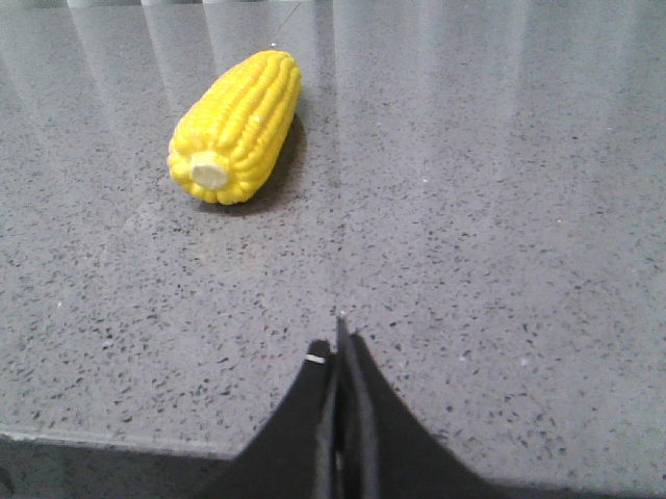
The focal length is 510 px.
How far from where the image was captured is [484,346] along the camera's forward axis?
0.584 feet

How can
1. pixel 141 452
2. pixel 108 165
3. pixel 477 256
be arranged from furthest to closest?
pixel 108 165 > pixel 477 256 > pixel 141 452

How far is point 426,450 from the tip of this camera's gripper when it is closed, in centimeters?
4.7

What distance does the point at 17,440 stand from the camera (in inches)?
6.24

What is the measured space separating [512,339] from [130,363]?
13.4cm

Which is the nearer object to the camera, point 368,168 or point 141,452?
point 141,452

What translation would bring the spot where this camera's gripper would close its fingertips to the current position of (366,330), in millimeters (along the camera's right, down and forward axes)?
(11, 2, 71)

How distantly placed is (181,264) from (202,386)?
0.231 ft

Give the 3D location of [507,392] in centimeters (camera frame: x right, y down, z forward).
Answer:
(5.6, 4.9, 16.2)

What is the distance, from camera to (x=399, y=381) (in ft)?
0.551

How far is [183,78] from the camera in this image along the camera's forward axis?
440mm

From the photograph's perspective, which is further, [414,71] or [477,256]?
[414,71]

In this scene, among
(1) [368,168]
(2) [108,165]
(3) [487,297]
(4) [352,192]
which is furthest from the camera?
(2) [108,165]

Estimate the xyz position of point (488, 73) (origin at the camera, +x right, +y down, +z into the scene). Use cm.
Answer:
(12.5, -13.0, 40.7)

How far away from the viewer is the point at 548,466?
0.466ft

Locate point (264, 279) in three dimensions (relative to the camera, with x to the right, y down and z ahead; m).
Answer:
(-0.027, 0.017, 0.214)

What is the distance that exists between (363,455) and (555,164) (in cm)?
25.0

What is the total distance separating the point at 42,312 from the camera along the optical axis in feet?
0.673

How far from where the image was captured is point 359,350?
0.105 meters

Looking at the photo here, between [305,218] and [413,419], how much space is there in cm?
17.6

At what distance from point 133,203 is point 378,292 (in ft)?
0.479

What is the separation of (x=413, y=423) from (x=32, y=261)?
0.705ft

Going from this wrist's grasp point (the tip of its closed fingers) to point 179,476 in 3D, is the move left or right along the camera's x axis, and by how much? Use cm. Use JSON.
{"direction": "left", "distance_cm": 4.8}

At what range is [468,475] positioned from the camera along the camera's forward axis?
0.214 feet

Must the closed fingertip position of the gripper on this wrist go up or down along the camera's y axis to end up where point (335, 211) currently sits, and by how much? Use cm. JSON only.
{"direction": "up", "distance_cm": 4.5}

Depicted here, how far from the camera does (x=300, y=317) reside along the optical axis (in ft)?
0.638
